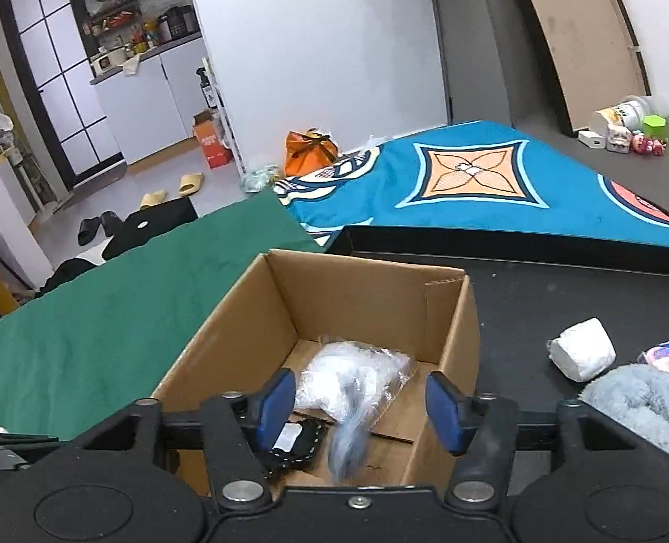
How far off is pixel (413,58) from whoever took this picture? (Unit: meters) Number only.
1.4
Guess how far pixel (106,22) is from the lens. (Unit: meters) Number only.
2.0
How much distance lies between pixel (413,58) and pixel (393,285), point to point? (Unit: meters) Number only.
1.5
